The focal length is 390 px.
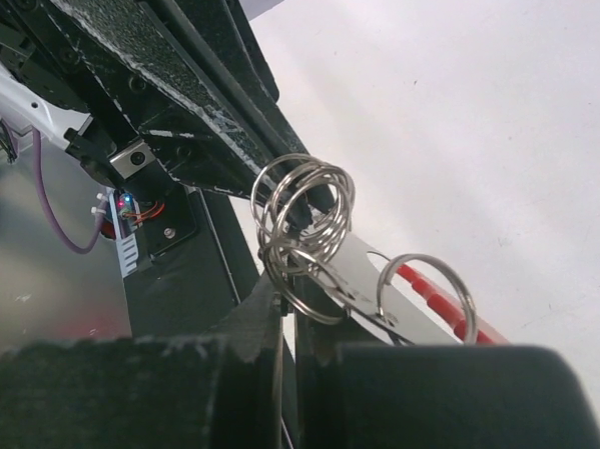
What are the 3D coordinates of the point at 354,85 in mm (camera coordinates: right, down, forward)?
(70, -182, 510)

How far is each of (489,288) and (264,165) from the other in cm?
31.1

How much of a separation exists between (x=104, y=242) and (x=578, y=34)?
2.071 ft

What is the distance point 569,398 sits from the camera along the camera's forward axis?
31 mm

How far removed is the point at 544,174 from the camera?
0.383m

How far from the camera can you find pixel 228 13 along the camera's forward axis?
113mm

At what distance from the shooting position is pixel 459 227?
1.266ft

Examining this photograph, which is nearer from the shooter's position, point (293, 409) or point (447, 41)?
point (293, 409)

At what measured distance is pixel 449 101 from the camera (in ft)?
1.490

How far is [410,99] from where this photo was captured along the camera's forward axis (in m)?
0.473

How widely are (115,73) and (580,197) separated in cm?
39.9

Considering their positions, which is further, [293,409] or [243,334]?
[293,409]

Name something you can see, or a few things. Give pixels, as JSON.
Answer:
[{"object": "keyring", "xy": [303, 204]}, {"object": "pale grey tag", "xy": [361, 269]}]

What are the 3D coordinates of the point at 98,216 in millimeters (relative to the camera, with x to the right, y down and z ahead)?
(-283, -11, 542)

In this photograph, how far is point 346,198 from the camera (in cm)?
10.5

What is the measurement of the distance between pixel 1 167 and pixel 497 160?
2.540 feet

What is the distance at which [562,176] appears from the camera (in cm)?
37.7

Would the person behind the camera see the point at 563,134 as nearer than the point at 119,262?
Yes
